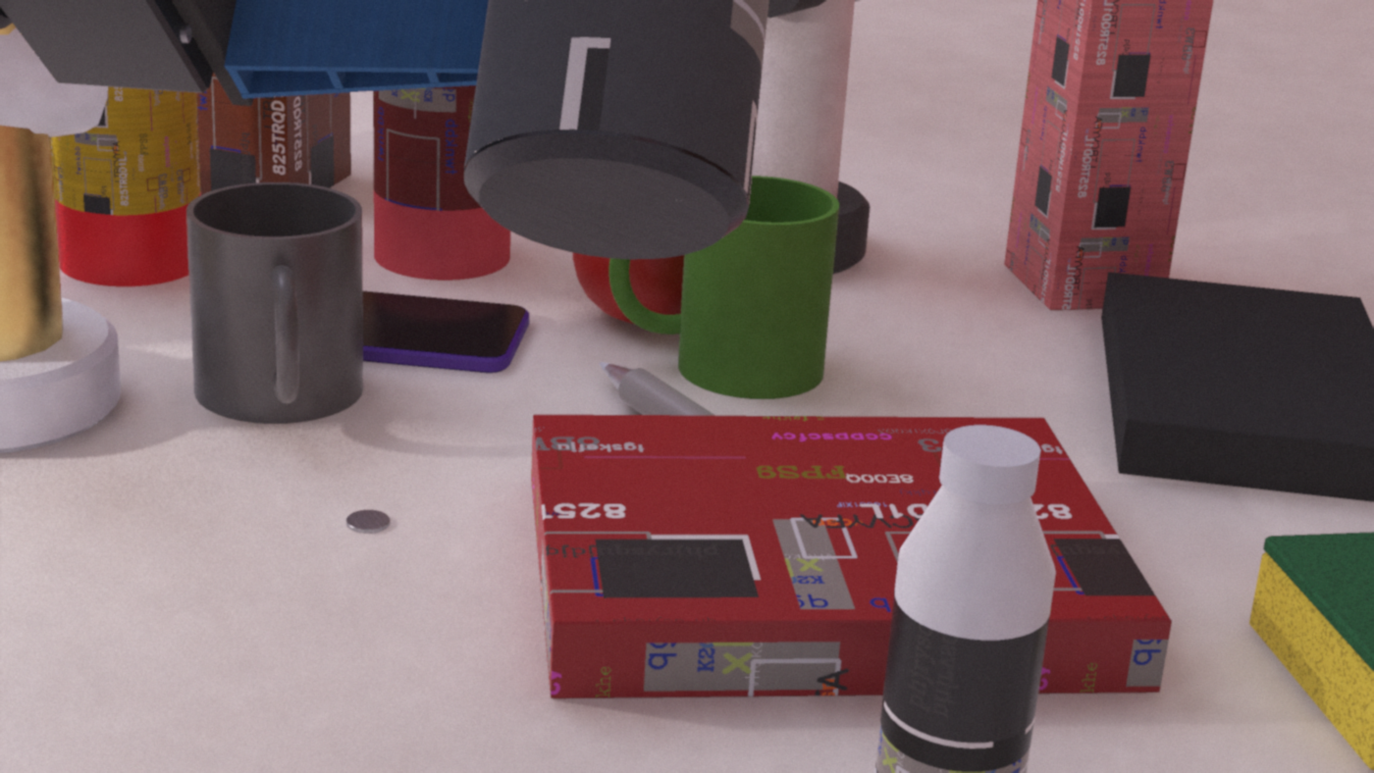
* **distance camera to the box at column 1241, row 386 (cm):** 98.9
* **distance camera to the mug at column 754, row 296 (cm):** 99.0
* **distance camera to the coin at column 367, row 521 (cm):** 86.9
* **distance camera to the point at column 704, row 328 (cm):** 100.8
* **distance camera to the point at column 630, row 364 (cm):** 104.2
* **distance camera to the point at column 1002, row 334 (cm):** 110.8
